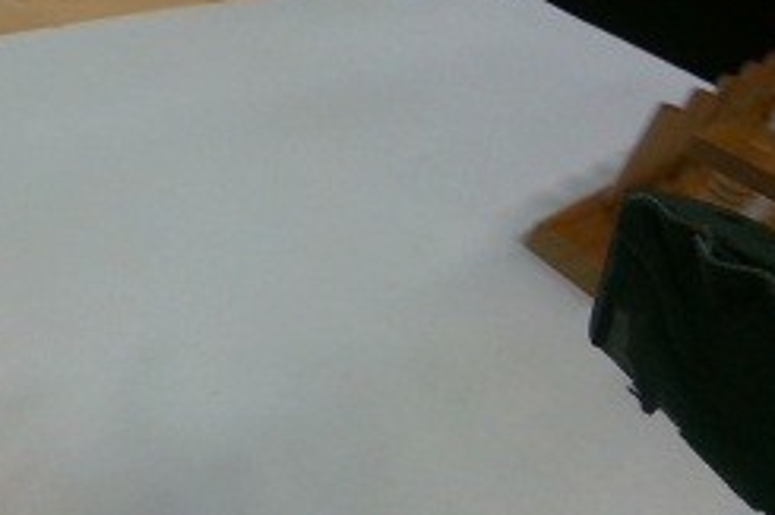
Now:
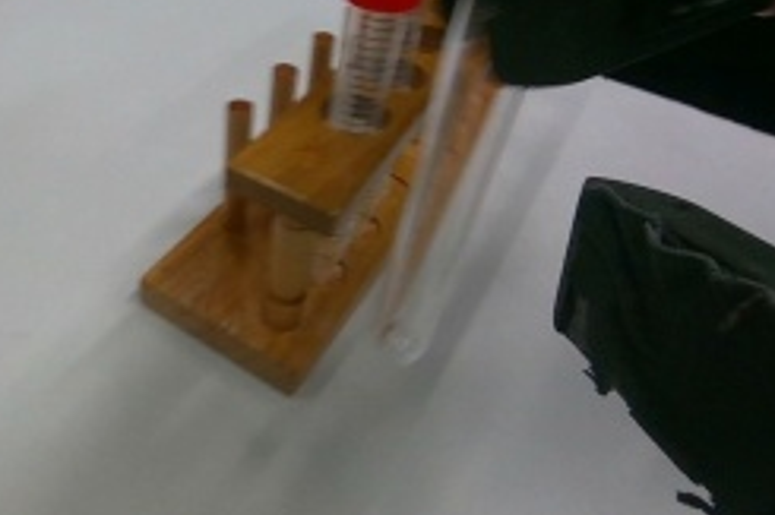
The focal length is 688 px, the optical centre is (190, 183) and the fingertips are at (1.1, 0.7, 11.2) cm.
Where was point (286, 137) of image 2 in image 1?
[738, 129]
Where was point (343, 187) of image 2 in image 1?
out of view
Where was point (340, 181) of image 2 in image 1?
out of view
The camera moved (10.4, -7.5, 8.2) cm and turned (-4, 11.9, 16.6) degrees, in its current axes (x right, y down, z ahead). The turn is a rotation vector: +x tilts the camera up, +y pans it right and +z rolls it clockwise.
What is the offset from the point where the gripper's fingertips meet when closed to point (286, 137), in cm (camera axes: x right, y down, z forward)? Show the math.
In image 1: (738, 129)
Lens distortion: small
With the camera's turn undone = (738, 129) rotated by (4, -11.9, -16.6) degrees = (504, -28)
Disparity in x = 504 - 286 = 218 px
Pixels from centre = 504 - 190 = 314 px
Depth = (focal length · move right - pixels from centre · move ahead) / disparity = (688 · 10.4 - 314 · 8.2) / 218 = (7155.2 - 2574.8) / 218 = 4580.4 / 218 = 21.0 cm
Right of the camera = (x - centre x) · depth / focal length = (286 - 190) · 21.0 / 688 = 2.9 cm
Down from the camera = (y - centre y) · depth / focal length = (137 - 183) · 21.0 / 688 = -1.4 cm
Offset = (right, down, depth) - fingertips = (2.9, -1.4, 21.0) - (1.1, 0.7, 11.2) = (1.8, -2.1, 9.8) cm
Between the fingers? no
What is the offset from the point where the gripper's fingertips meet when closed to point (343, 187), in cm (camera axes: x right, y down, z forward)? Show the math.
In image 1: out of view, so can't triangulate
Depth ≈ 18.6 cm
Right of the camera = (x - centre x) · depth / focal length = (343 - 190) · 18.6 / 688 = 4.1 cm
Down from the camera = (y - centre y) · depth / focal length = (187 - 183) · 18.6 / 688 = 0.1 cm
Offset = (right, down, depth) - fingertips = (4.1, 0.1, 18.6) - (1.1, 0.7, 11.2) = (3.0, -0.6, 7.4) cm
Between the fingers? no
